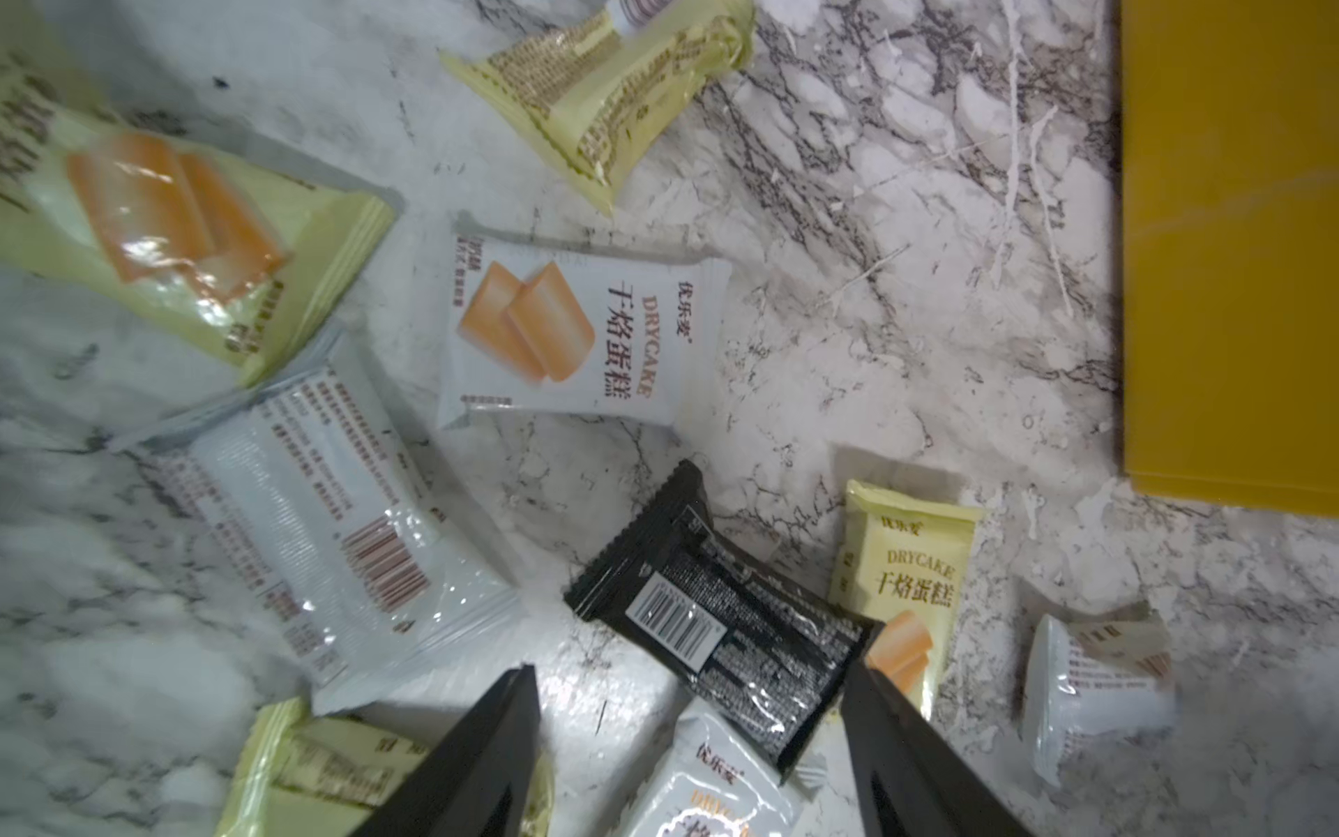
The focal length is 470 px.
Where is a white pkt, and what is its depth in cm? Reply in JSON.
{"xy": [286, 463], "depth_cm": 11.1}
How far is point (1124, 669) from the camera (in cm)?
16.8
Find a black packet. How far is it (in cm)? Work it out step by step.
Pixel: (760, 646)
Endpoints: (624, 530), (828, 706)
Size in the image = √((828 − 624)² + (706 − 530)²) = 269 px
True size ≈ 7.5 cm
Distance = focal length × true size ÷ size in the image = 470 × 7.5 ÷ 269 = 13.1 cm
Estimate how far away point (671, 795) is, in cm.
13.5
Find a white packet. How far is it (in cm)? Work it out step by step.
Pixel: (1099, 687)
Endpoints: (1025, 700), (1177, 705)
Size in the image = √((1177 − 1025)² + (705 − 700)²) = 152 px
True size ≈ 5.8 cm
Distance = focal length × true size ÷ size in the image = 470 × 5.8 ÷ 152 = 17.9 cm
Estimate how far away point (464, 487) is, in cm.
13.4
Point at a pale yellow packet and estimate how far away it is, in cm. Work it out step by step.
Pixel: (899, 573)
Endpoints: (832, 582), (956, 614)
Size in the image = √((956 − 832)² + (614 − 582)²) = 128 px
True size ≈ 4.3 cm
Distance = focal length × true size ÷ size in the image = 470 × 4.3 ÷ 128 = 15.8 cm
